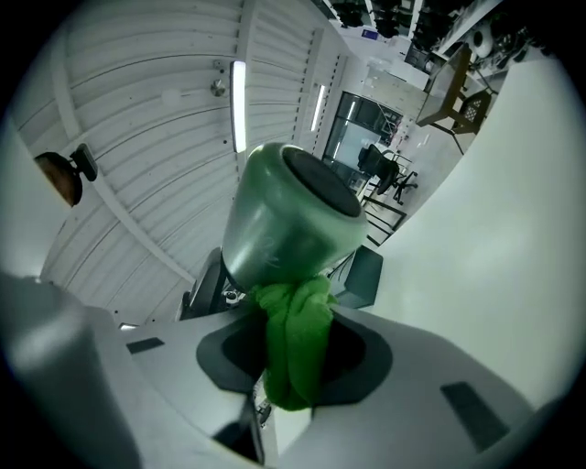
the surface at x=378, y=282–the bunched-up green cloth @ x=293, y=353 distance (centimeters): 30.5
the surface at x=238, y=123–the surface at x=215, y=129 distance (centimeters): 43.0
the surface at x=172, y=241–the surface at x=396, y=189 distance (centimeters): 429.9
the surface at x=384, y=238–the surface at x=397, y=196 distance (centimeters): 77.9
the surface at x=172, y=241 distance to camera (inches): 71.4
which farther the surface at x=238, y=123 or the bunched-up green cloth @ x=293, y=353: surface at x=238, y=123
